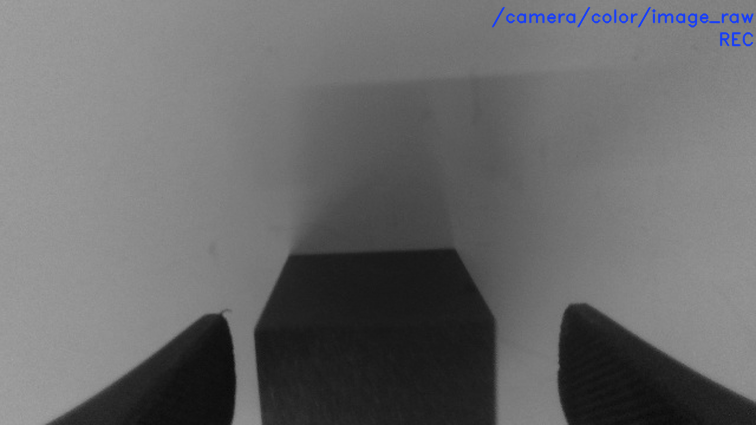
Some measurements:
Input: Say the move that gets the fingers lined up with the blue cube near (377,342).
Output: 0.5 cm left and 0.3 cm up should do it.
